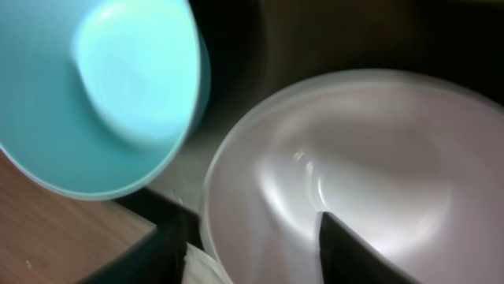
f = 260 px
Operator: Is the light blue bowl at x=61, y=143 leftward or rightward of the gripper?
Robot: left
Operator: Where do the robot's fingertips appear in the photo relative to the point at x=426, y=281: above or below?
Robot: above
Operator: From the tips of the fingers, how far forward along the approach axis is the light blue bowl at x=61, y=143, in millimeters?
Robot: 61
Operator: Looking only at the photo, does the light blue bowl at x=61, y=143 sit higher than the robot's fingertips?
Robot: yes
